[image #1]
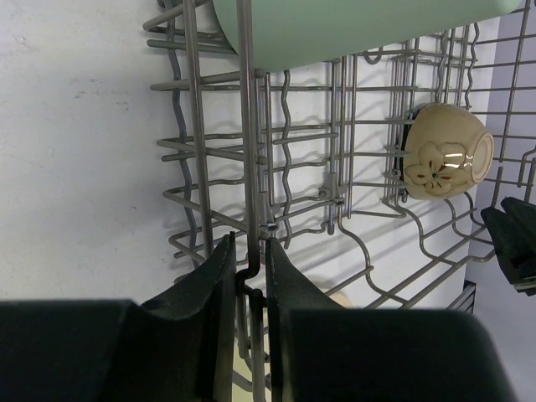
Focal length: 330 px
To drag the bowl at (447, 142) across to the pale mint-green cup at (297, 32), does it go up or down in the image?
up
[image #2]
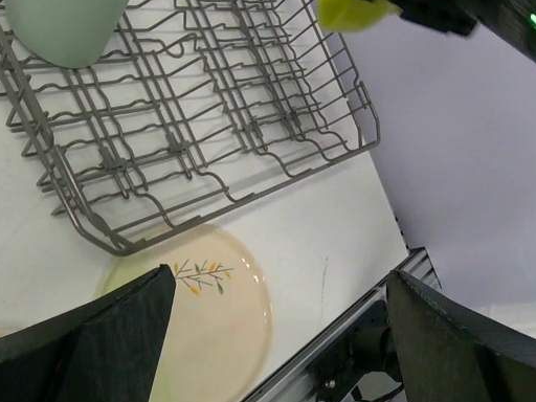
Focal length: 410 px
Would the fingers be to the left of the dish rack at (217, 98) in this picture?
no
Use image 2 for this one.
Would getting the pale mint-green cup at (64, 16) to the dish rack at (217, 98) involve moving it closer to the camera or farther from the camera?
farther
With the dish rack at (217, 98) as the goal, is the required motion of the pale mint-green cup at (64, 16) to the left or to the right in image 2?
right
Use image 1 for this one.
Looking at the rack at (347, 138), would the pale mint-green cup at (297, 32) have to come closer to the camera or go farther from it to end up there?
farther
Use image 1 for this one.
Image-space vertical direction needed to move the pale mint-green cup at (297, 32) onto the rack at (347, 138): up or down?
down
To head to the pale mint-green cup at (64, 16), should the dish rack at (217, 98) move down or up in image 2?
up
